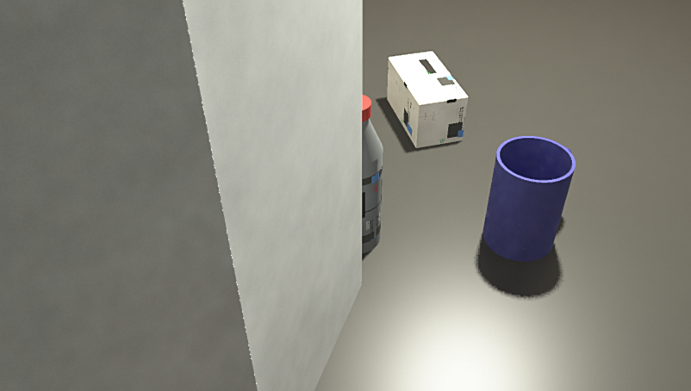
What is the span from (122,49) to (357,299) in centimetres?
44.1

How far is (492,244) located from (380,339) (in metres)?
0.17

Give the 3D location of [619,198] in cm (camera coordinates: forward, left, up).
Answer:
(72.9, -32.3, -0.4)

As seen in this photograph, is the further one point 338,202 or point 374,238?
point 374,238

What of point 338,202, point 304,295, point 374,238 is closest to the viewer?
point 304,295

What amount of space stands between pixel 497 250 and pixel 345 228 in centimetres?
21.3

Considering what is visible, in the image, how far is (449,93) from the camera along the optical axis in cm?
78.4

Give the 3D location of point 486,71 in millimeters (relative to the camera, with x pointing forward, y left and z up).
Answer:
(959, -218, 191)

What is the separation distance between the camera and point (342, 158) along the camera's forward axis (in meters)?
0.47

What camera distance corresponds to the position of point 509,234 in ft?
2.09

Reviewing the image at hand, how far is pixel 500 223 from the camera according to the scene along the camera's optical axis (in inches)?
25.14

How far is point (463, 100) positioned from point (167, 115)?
1.926 feet

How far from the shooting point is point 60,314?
0.24 m

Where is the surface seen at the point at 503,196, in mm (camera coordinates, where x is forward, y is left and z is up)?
(617, -157, -1)

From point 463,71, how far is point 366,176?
1.417 feet

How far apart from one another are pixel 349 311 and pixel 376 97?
39.7 centimetres

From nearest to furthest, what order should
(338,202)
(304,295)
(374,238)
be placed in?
(304,295) → (338,202) → (374,238)

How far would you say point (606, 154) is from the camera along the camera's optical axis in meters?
0.79

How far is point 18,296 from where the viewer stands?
22.6 centimetres

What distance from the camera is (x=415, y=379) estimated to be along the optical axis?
1.800 ft

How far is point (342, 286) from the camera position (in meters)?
0.56

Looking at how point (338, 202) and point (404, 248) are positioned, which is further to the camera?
point (404, 248)

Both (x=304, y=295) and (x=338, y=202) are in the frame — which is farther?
(x=338, y=202)
